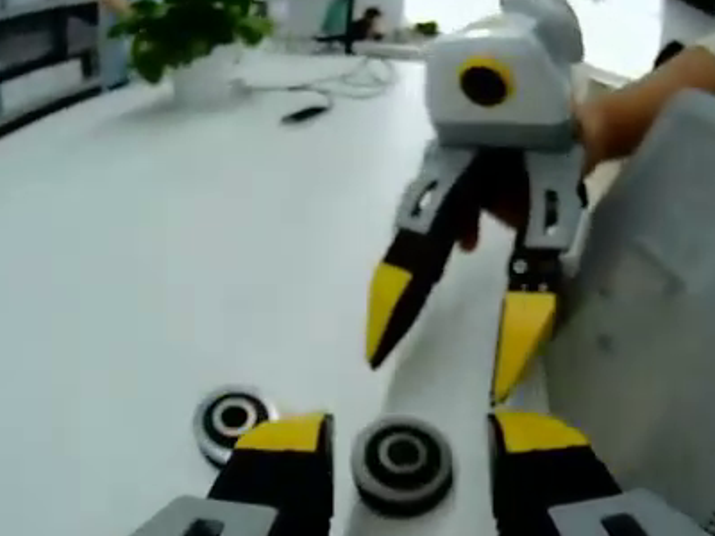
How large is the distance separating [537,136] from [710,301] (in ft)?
0.43

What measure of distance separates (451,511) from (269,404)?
93mm

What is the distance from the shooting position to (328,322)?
233 millimetres

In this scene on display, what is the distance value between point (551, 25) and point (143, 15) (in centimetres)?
75.0

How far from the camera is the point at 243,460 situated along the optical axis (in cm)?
8.4

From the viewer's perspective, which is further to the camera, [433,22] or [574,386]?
[433,22]

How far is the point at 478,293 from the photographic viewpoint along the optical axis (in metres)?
0.26

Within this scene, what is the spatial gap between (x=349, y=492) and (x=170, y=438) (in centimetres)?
9.0

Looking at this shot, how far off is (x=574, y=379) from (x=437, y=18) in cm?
499.0

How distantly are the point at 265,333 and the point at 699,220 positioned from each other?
0.879ft

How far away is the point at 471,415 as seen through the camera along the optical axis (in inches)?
7.08

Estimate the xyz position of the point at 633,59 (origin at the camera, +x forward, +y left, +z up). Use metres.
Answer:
(3.503, -3.628, 2.757)

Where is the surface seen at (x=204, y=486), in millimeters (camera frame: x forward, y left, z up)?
(141, 71, -99)

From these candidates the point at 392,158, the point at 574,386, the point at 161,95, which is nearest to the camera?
the point at 574,386

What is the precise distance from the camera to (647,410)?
0.14 m

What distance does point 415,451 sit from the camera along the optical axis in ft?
0.47

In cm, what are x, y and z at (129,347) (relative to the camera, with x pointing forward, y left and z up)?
(20.2, 14.2, -5.1)

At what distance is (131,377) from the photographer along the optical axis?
0.18 metres

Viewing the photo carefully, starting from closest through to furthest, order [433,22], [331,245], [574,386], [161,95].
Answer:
[574,386]
[331,245]
[161,95]
[433,22]

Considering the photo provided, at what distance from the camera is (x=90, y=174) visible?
41.3 centimetres

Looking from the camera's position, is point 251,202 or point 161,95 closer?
point 251,202

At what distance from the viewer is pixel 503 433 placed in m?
0.09

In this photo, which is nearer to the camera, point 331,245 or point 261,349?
point 261,349
